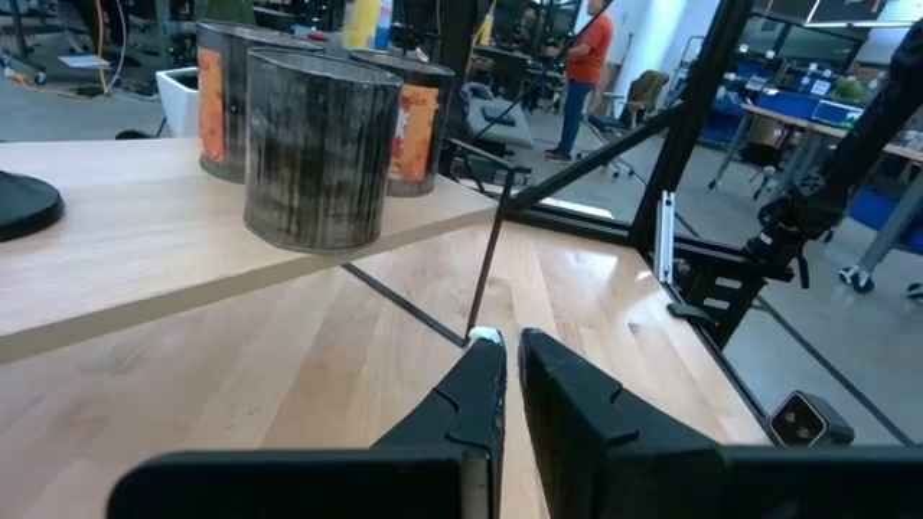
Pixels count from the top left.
**Question:** Does a 3 centimetres opening suffice to grasp the grey ribbed jar near (x=322, y=100) across its width? Write 1 for yes and 0 for no.
**Answer:** 0

